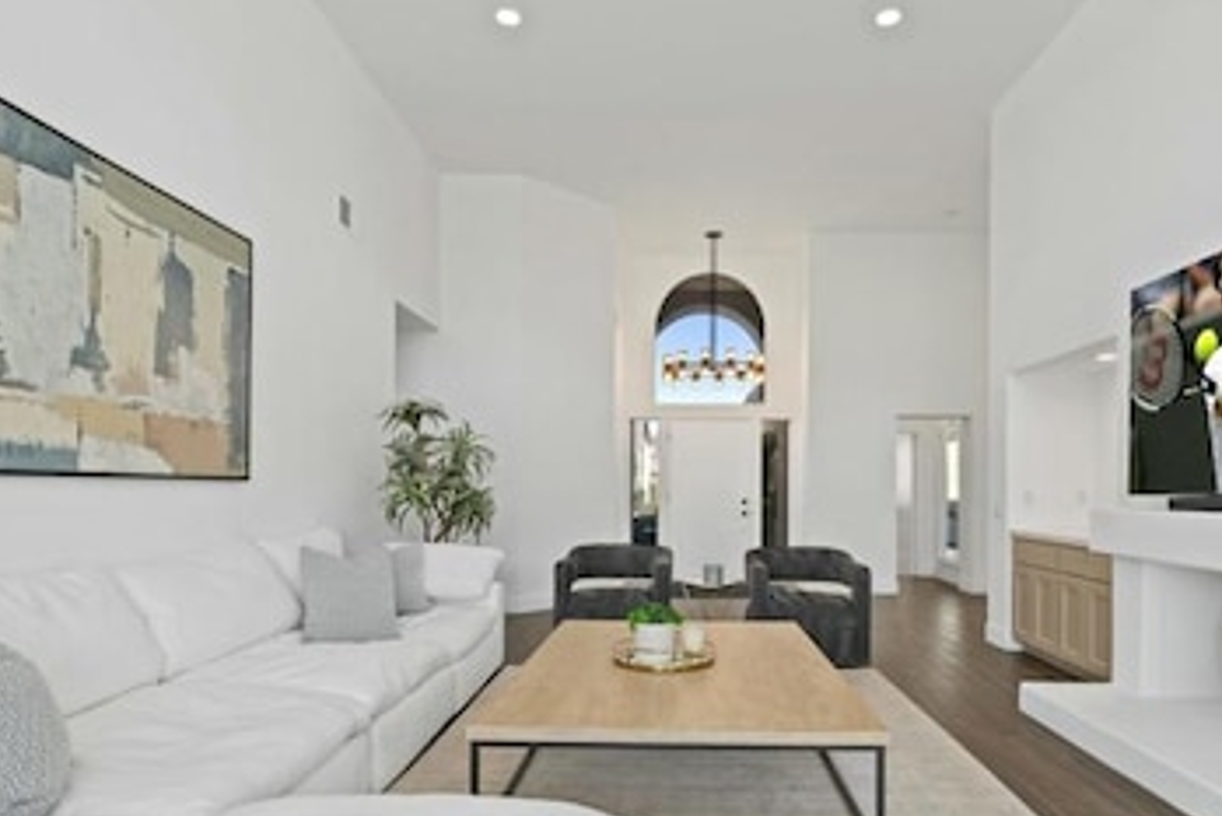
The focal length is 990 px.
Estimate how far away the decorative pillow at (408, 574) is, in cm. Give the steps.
Edge pixels: (404, 540), (415, 613)
Physical span ≈ 37.9 cm
Span in pixels = √((415 − 404)² + (613 − 540)²) = 74 px
Depth = focal length × physical span / span in pixels = 990 × 37.9 / 74 = 507.0 cm
